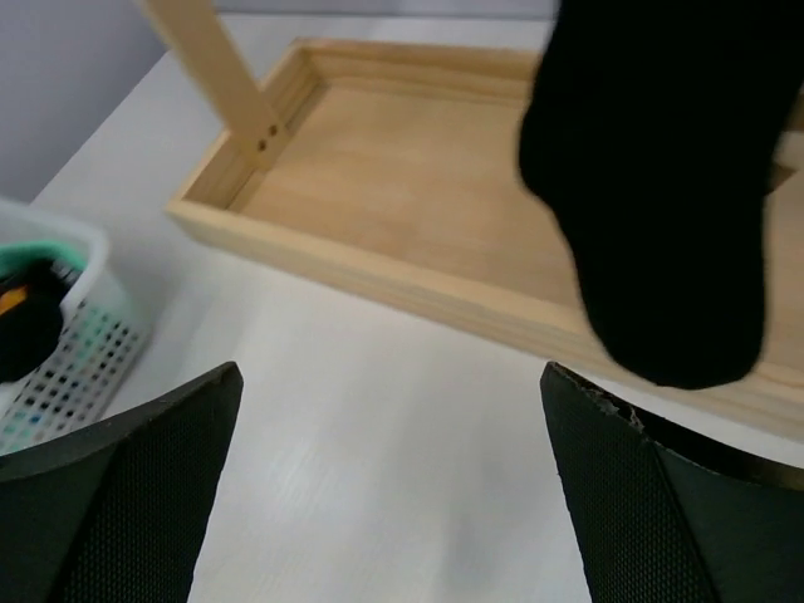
With the gripper at the image centre, which of its sides is more likely to bump the white basket at pixel (x=65, y=395), right or left?
left
Which side of centre would the sock at pixel (x=662, y=101) appear on in a copy of this photo wrongly mirrored left-to-right once, left or right?
left
Which side of the sock at pixel (x=662, y=101) is its far side from the gripper, right or left, as the camera sees it?
right
If this photo were printed on thin paper and viewed from the back against a light, which side would the white basket at pixel (x=65, y=395) be on, left or right?
right
